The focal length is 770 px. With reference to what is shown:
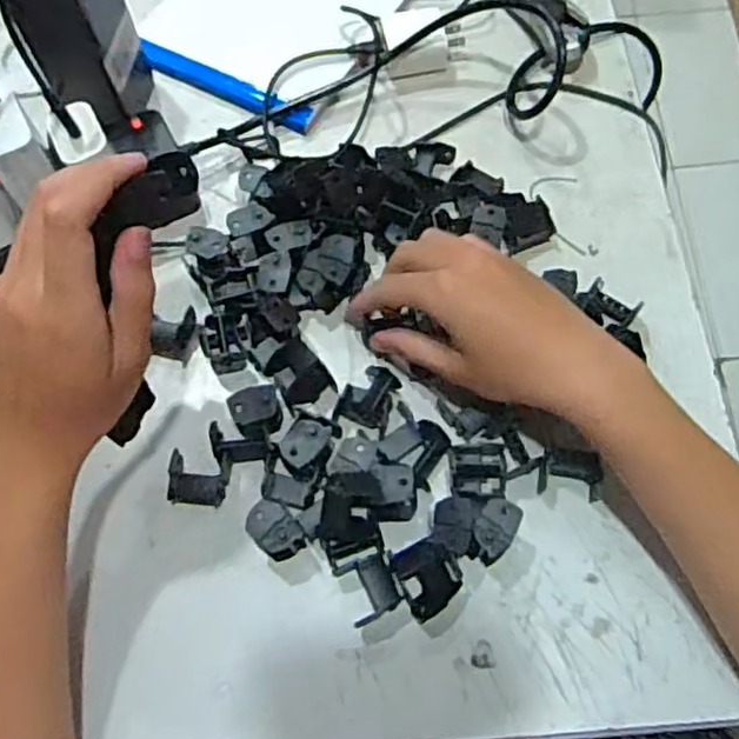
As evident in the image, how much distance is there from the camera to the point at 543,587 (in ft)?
1.347

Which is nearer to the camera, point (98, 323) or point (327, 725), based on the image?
point (98, 323)

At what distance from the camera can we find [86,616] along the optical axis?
41.5 cm

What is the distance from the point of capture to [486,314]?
1.273ft

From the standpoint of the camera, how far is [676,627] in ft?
1.309

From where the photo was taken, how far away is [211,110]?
0.560m

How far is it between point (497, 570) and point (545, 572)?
2.6 cm

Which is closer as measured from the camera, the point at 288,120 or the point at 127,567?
the point at 127,567

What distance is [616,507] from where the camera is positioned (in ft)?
1.401

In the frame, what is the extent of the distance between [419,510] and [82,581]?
0.187m

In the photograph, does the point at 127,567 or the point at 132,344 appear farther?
the point at 127,567

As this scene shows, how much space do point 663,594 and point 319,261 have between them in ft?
0.871

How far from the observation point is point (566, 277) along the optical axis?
45.9 centimetres

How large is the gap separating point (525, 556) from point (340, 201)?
0.772 feet

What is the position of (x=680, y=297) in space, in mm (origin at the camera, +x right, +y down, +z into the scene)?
(195, -45, 478)

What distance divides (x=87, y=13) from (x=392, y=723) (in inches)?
17.45

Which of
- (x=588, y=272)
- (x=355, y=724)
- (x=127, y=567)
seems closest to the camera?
(x=355, y=724)

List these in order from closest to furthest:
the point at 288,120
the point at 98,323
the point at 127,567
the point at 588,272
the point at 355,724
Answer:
the point at 98,323 < the point at 355,724 < the point at 127,567 < the point at 588,272 < the point at 288,120

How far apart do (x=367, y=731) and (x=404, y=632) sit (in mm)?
50

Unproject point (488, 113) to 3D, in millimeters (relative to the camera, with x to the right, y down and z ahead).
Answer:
(87, -185, 552)

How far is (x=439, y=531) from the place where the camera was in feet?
1.315

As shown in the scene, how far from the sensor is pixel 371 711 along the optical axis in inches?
15.26

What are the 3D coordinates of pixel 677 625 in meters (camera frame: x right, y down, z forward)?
(0.160, 0.133, 0.400)
